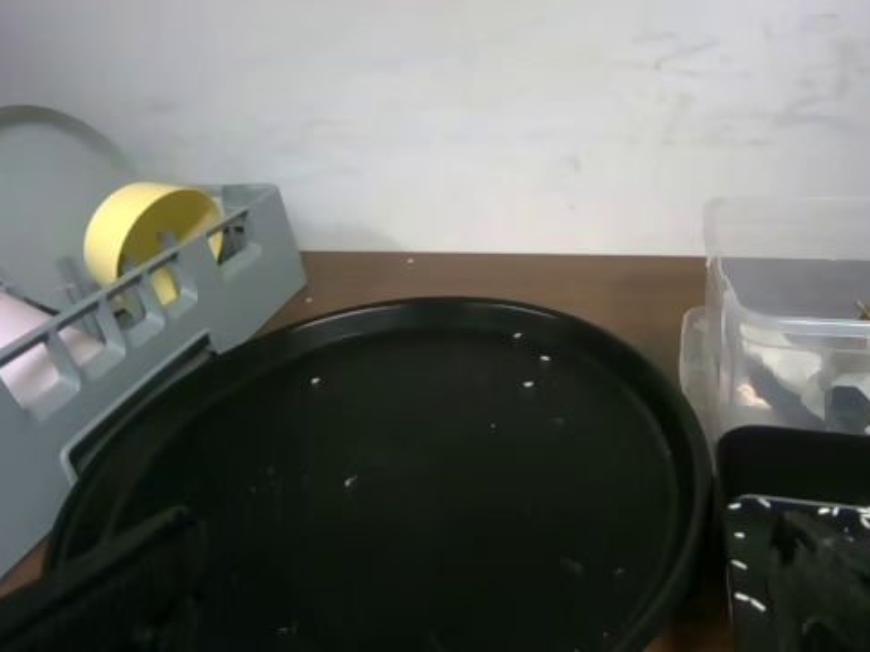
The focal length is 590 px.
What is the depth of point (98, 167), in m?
0.56
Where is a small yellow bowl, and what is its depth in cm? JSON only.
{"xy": [151, 209], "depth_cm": 45.6}
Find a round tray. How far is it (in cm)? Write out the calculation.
Position in the image: (434, 455)
Endpoints: (86, 472), (710, 477)
Apparent span = √((710 − 86)² + (477 − 472)²) = 624 px
Real span ≈ 35.9 cm
Distance from the camera = focal length × real span ÷ apparent span = 590 × 35.9 ÷ 624 = 33.9 cm
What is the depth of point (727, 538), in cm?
28.1
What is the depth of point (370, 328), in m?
0.50
